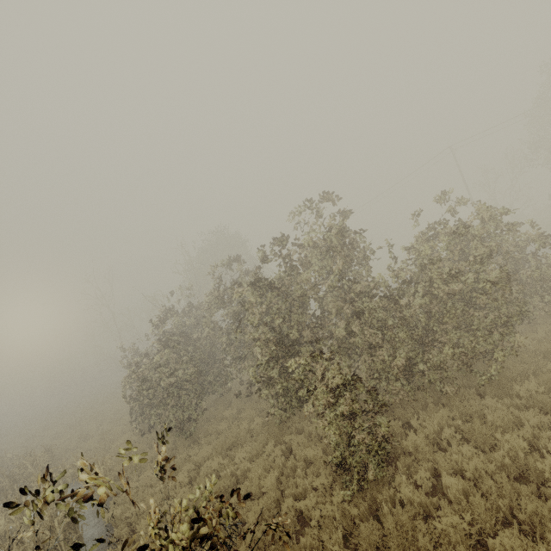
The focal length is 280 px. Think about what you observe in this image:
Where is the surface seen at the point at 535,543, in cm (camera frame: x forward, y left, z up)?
(407, -385, -396)

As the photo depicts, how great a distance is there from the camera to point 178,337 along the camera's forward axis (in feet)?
45.7

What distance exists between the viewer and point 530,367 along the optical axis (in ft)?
25.9

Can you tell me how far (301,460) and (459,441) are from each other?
413 centimetres

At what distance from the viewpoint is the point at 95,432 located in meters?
18.9

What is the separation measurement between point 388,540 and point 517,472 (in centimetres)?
293

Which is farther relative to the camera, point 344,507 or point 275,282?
point 275,282

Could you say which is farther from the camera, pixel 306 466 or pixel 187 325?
pixel 187 325

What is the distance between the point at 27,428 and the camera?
3027 cm

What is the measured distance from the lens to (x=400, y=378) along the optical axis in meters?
8.02

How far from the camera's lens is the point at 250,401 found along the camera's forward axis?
1410cm

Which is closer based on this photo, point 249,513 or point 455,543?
point 455,543

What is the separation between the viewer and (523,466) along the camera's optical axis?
5.26 m

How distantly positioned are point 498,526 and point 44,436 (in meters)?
31.3

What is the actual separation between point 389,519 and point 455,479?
1731mm

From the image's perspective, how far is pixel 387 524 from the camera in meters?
4.85

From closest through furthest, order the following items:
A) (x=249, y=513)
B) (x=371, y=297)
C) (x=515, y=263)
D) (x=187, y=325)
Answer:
(x=249, y=513) < (x=371, y=297) < (x=515, y=263) < (x=187, y=325)

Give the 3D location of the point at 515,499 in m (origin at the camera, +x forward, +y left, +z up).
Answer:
(4.88, -4.25, -3.97)

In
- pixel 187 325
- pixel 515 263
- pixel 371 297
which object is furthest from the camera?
pixel 187 325

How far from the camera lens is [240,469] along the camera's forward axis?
8523mm
